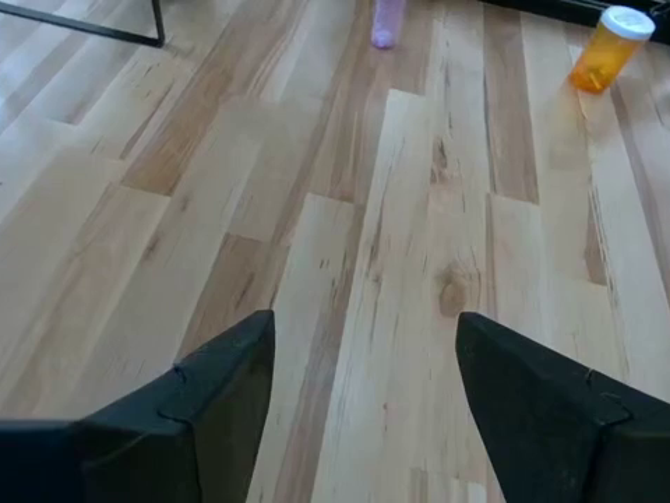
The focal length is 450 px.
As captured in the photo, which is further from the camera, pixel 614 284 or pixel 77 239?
pixel 614 284

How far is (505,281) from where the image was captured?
312 millimetres

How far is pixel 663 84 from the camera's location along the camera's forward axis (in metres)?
0.482

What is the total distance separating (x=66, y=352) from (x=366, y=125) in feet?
0.901

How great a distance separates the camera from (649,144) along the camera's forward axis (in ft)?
1.379

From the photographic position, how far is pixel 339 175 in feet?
1.136

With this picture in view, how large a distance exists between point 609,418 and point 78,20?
501mm

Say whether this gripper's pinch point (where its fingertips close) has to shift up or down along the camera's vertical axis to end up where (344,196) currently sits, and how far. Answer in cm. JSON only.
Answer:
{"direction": "up", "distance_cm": 6.1}

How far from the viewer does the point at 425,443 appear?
0.247 metres

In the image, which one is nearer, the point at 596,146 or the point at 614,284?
the point at 614,284

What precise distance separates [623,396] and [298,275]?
9.33 inches

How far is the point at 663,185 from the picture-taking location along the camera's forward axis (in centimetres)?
38.9

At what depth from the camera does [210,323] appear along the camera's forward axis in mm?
268

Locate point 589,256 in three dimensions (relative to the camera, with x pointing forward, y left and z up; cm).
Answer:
(33.4, -18.9, -0.4)

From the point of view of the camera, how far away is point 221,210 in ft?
1.028

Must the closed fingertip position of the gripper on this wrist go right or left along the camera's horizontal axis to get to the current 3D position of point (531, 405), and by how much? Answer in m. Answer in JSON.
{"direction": "right", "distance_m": 0.023}

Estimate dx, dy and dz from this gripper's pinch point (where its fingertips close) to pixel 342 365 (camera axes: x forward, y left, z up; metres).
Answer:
(0.155, 0.005, -0.047)

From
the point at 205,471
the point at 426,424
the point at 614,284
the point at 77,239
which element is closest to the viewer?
the point at 205,471

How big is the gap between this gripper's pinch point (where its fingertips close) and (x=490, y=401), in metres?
0.031

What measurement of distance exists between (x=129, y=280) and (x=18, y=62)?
0.780 feet

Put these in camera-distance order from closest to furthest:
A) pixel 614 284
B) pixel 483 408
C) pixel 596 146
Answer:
pixel 483 408 < pixel 614 284 < pixel 596 146

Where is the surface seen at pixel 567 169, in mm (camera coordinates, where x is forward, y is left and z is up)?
(385, -198, 70)

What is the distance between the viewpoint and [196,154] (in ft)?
1.111

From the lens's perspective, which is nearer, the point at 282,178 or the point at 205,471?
the point at 205,471

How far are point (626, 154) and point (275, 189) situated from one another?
12.53 inches

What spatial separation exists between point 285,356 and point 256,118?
20.4 cm

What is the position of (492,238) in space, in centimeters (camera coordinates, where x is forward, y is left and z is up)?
(33.1, -11.5, 1.0)
